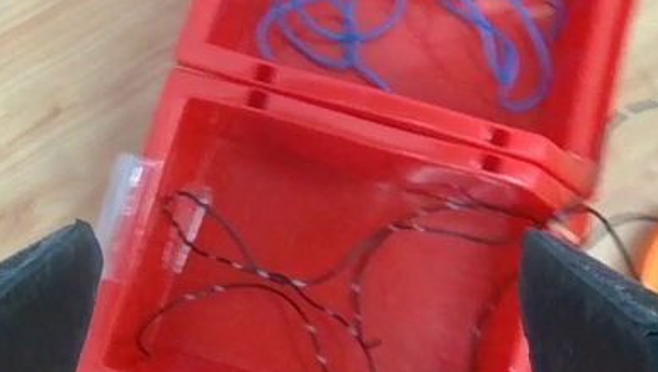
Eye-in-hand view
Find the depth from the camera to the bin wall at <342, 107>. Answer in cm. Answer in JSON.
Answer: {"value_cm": 27.1}
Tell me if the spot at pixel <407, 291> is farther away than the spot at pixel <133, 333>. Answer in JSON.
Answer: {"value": true}
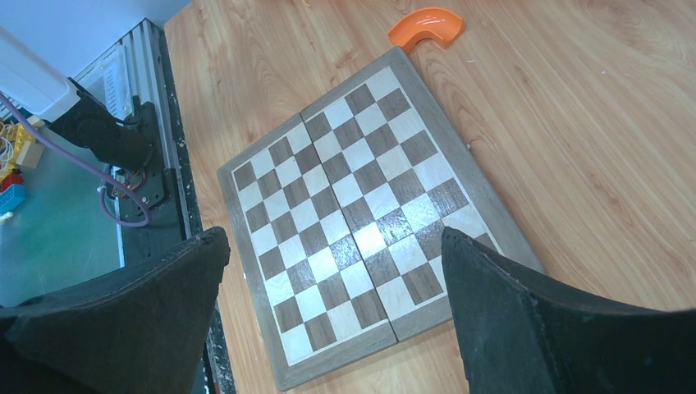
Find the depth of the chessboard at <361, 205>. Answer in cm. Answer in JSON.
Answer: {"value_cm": 37.6}
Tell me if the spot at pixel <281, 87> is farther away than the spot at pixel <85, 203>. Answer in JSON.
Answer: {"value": false}
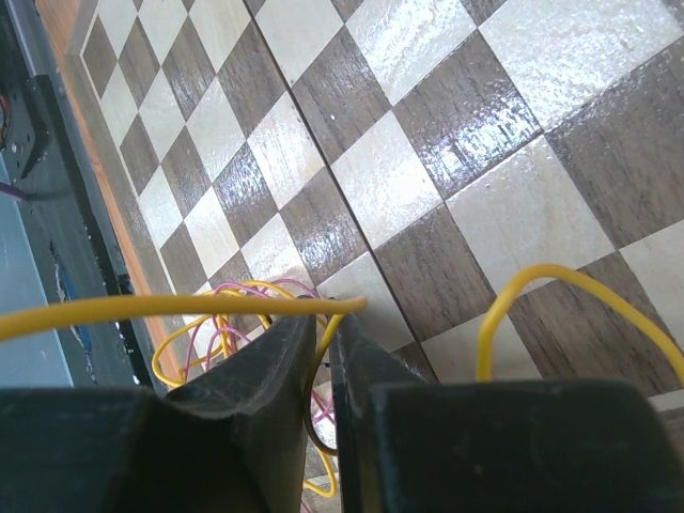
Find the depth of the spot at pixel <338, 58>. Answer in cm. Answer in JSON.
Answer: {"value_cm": 13.8}
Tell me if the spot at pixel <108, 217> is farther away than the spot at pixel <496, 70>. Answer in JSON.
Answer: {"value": true}
